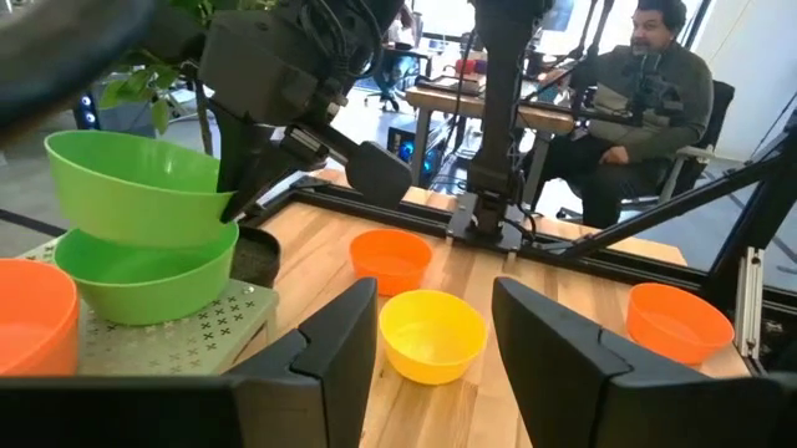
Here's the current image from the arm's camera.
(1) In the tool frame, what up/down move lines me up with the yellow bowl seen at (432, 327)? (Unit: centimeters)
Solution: down: 23.0cm
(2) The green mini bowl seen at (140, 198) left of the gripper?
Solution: yes
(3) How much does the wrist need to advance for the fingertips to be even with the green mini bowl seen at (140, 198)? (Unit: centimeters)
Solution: 12.5cm
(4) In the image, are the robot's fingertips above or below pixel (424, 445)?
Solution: above
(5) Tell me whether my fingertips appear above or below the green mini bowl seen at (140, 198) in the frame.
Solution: below
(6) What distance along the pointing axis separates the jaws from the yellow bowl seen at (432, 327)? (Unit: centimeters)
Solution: 32.9cm
